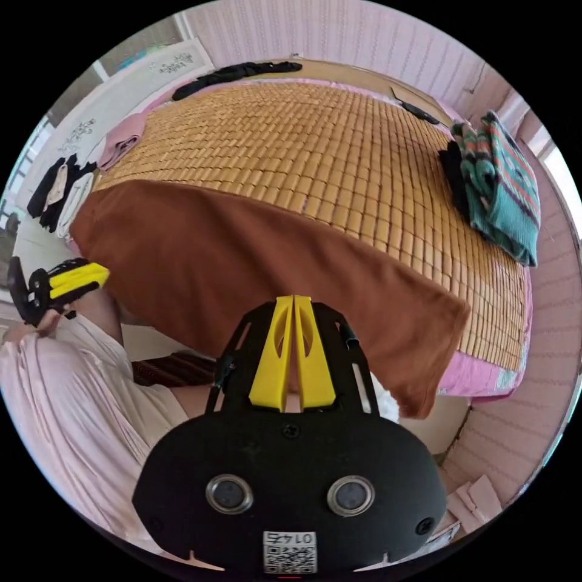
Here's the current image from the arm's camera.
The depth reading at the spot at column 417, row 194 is 22.5 cm.
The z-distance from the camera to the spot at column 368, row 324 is 20.0 cm.
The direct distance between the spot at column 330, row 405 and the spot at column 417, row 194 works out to 35.6 cm.
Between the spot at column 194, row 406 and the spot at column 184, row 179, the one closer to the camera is the spot at column 194, row 406.
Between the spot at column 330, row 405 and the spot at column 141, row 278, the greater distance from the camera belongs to the spot at column 141, row 278.
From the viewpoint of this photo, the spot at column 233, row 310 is 21.5 cm away.
